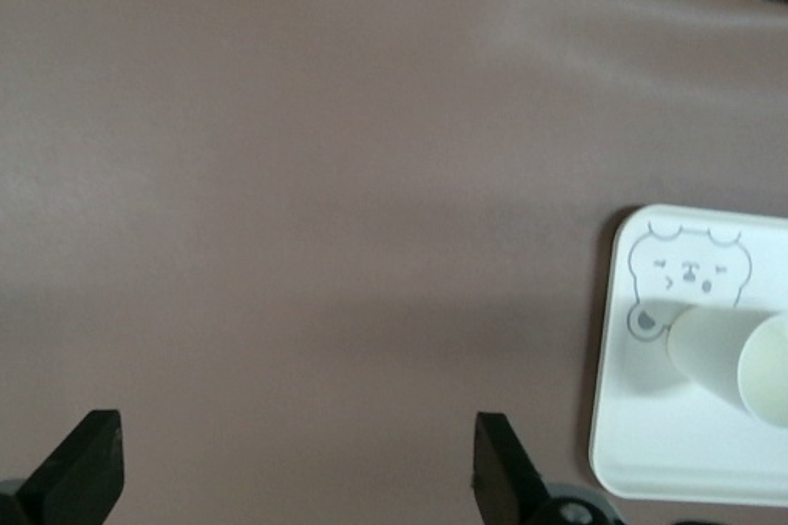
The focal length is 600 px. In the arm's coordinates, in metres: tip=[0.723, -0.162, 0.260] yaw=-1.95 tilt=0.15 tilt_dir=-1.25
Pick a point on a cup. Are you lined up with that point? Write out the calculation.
Cup: at (757, 359)
Spot straight below the gripper: (280, 308)
Error right in the picture ≈ 0.298 m
Error up in the picture ≈ -0.030 m
Picture right, in the arm's axes = (cos(yaw), sin(yaw)) = (cos(-1.95), sin(-1.95)) = (-0.370, -0.929)
Picture up, in the arm's axes = (-sin(yaw), cos(yaw)) = (0.929, -0.370)
Move = error right × picture right + error up × picture up = 0.298 × (-0.370, -0.929) + (-0.030) × (0.929, -0.370) = (-0.138, -0.266) m
Goal = tip + move = (0.723, -0.162) + (-0.138, -0.266) = (0.585, -0.428) m
Length of the move = √((-0.138)² + (-0.266)²) = 0.300 m
Lined up (within 0.02 m)? 0.300 ≥ 0.02, so no
